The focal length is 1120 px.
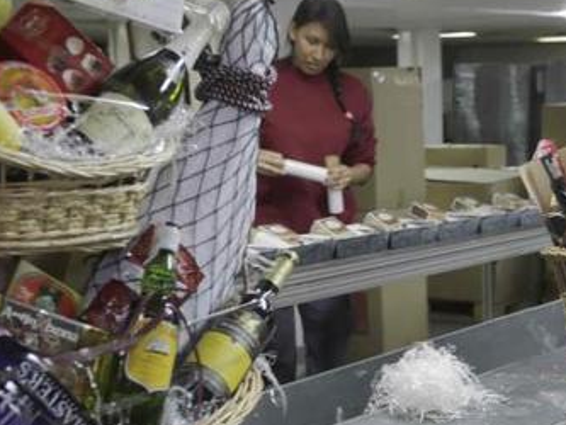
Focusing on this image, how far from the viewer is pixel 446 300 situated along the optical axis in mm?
6298

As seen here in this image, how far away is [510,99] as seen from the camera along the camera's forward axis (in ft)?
32.9

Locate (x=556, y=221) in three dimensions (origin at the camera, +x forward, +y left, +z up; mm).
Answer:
(1903, -474, -15)

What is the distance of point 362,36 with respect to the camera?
14303mm

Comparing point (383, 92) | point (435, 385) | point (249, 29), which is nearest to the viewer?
point (249, 29)

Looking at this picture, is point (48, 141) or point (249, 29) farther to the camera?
point (249, 29)

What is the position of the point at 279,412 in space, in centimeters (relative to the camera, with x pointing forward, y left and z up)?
(187, 0, -33)

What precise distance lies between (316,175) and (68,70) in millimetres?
2170

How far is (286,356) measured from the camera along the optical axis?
10.2 ft

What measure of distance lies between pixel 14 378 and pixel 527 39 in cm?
1528

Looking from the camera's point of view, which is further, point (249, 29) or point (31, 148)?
point (249, 29)

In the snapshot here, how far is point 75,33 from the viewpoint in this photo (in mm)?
1152

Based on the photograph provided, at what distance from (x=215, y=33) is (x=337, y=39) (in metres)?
2.07

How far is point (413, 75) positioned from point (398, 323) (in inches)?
45.3

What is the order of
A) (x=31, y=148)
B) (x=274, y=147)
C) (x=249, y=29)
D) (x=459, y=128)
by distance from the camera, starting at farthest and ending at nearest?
(x=459, y=128), (x=274, y=147), (x=249, y=29), (x=31, y=148)

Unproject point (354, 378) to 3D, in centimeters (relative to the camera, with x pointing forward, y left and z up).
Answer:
(202, -13, -30)

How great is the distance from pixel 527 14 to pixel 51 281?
10.9 metres

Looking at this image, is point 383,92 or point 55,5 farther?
point 383,92

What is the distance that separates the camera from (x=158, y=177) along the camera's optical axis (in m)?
1.22

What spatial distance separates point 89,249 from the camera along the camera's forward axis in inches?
41.8

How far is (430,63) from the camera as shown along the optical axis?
1282 cm

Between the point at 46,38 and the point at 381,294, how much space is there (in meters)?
4.01

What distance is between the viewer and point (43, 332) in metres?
1.08
